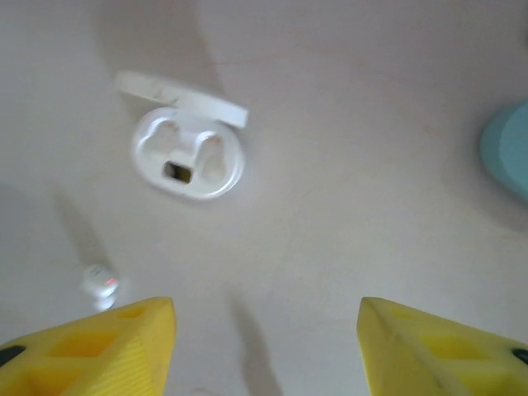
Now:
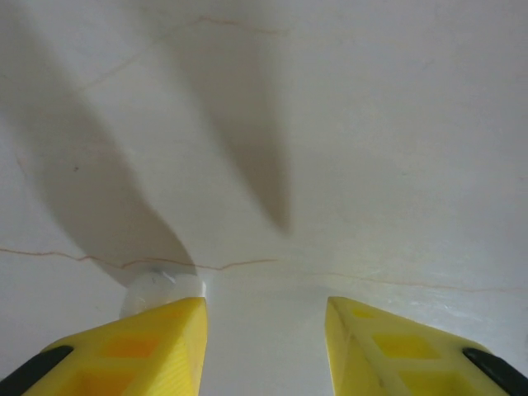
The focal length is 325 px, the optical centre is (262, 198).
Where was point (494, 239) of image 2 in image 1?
out of view
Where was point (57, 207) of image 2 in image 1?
[248, 377]
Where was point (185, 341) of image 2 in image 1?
on the gripper
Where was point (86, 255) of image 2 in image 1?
out of view
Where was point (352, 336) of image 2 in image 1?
on the gripper
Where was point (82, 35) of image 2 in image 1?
[289, 314]
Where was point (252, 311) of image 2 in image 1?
out of view
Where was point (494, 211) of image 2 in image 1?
out of view
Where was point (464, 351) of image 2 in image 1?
on the gripper
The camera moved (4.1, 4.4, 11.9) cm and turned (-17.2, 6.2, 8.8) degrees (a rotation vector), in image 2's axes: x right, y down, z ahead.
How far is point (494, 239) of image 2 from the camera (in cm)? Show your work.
Same point in image 1: out of view, so can't triangulate
Depth ~ 9.1 cm
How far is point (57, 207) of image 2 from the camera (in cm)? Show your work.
Same point in image 1: (248, 377)
Lens distortion: small
With the camera's turn undone = (248, 377) rotated by (17.2, -6.2, -8.8) degrees = (234, 268)
Disparity in x = 234 - 57 = 177 px
Pixels from centre = 234 - 262 = -28 px
Depth = (focal length * move right - pixels from centre * move ahead) / disparity = (325 * 4.1 - (-28) * 11.9) / 177 = (1332.5 - (-333.2)) / 177 = 1665.7 / 177 = 9.4 cm
